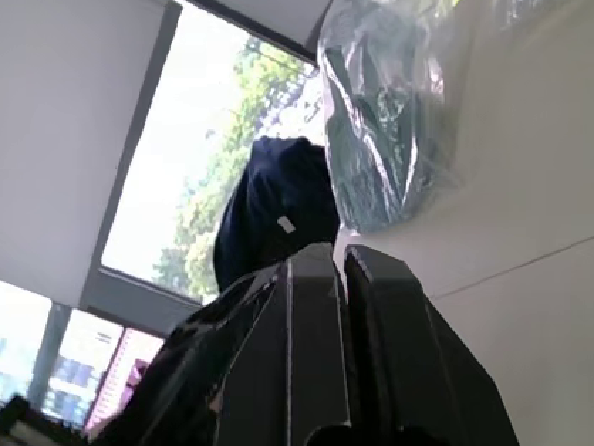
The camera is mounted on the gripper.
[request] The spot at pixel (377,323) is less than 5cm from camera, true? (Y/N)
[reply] N
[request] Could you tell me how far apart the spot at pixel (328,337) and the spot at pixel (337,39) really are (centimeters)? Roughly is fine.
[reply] Approx. 52cm
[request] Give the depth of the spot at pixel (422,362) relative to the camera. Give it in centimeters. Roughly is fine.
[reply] Approx. 7cm
